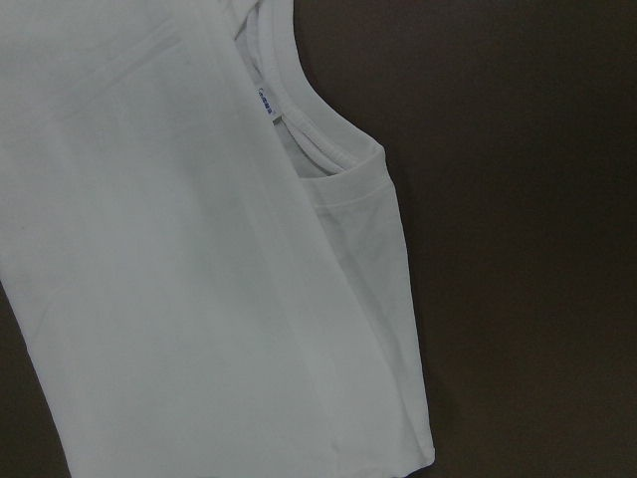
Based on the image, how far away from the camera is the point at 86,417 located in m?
0.389

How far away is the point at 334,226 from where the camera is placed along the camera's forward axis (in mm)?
322

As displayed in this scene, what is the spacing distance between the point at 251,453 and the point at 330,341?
0.106 metres

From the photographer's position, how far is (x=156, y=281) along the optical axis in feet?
1.208

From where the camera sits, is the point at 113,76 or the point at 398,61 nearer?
the point at 398,61

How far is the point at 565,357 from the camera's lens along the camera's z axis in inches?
10.95

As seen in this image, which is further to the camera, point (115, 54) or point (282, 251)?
point (115, 54)

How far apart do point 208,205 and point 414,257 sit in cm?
16.0

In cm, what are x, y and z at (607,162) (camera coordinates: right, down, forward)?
(17.1, -4.4, 27.2)

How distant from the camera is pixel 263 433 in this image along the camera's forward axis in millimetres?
338

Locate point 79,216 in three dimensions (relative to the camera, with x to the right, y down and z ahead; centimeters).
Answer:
(-20.5, -1.8, 39.3)

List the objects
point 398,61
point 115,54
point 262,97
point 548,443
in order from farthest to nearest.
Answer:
point 115,54 > point 262,97 > point 398,61 > point 548,443

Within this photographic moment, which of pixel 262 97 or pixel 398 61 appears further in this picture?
pixel 262 97

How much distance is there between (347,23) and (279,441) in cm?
30.3

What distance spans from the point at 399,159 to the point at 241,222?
0.124m

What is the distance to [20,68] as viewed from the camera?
1.370 feet

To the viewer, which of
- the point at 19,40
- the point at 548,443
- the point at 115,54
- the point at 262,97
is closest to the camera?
the point at 548,443

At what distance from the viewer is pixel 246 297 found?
0.343 metres

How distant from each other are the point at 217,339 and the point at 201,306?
28 mm

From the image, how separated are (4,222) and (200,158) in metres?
0.212

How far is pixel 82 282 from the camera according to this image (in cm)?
39.2

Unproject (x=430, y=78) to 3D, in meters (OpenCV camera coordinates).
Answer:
(0.073, -0.106, 0.305)

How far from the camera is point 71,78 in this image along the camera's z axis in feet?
1.305
